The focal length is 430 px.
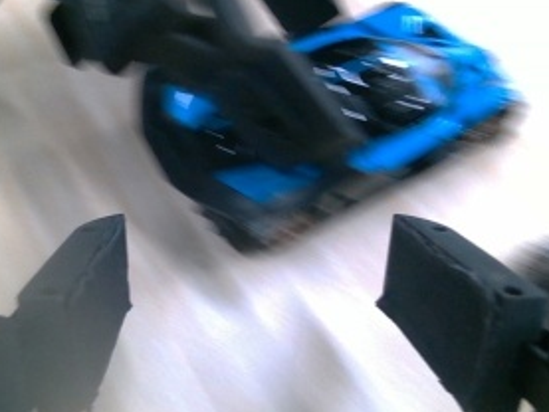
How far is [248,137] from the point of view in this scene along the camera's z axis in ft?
0.370

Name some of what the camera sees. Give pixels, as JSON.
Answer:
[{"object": "car", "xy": [355, 109]}]

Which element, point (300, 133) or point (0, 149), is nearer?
point (300, 133)

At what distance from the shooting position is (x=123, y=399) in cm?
11.3

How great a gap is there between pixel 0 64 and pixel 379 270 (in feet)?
0.569

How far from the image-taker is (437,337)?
84mm

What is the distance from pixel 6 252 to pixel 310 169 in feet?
0.329

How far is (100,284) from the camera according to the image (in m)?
0.075

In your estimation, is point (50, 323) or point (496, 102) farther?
point (496, 102)

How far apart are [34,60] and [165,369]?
143mm

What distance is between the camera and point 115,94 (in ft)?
0.563

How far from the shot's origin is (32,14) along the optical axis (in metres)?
0.190

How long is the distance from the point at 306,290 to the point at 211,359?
0.037 m

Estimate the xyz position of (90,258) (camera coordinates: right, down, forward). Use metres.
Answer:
(-0.033, 0.009, 0.074)

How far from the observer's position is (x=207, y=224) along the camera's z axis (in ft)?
0.481

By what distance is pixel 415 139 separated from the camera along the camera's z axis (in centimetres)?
15.0

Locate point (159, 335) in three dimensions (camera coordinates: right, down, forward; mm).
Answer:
(-34, 39, 124)
